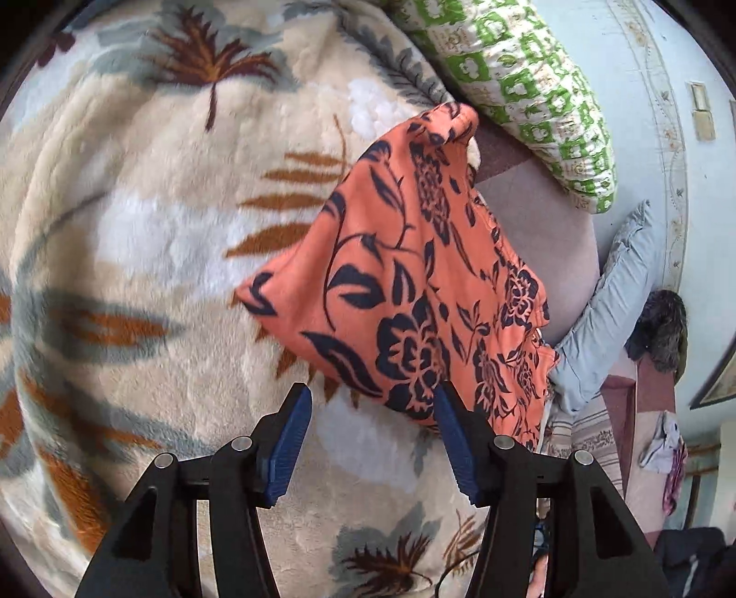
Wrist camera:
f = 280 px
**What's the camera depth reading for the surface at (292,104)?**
13.8 centimetres

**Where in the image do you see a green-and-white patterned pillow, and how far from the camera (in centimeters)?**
(528,92), 20.8 centimetres

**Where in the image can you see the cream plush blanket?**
(152,239)

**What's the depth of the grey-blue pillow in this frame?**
47.9 centimetres

